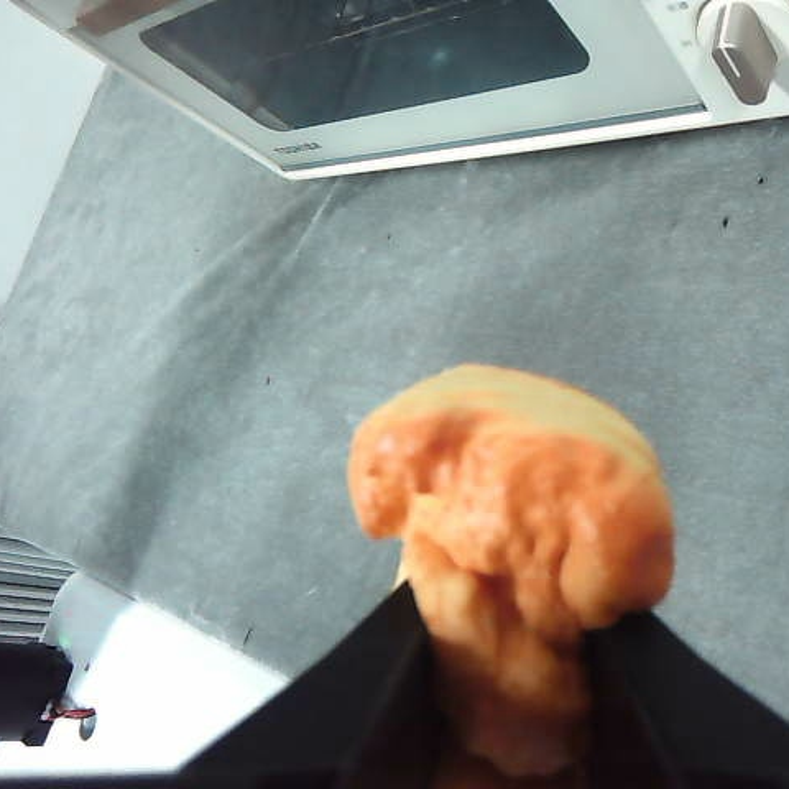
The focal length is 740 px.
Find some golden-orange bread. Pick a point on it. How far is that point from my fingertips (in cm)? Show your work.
Where the fingertips would meet: pixel (512, 570), depth ~ 12.3 cm
Golden-orange bread: pixel (520, 492), depth ~ 8.7 cm
Ahead = object depth - fingertip depth = 8.7 - 12.3 = -3.6 cm
Right of the fingertips ~ 0.1 cm
Down from the fingertips ~ -1.8 cm
Total distance = sqrt(ahead**2 + right**2 + down**2) = sqrt((-3.6)**2 + 0.1**2 + (-1.8)**2) = 4.0 cm
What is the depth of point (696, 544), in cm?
29.0
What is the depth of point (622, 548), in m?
0.086
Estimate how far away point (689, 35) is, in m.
0.263
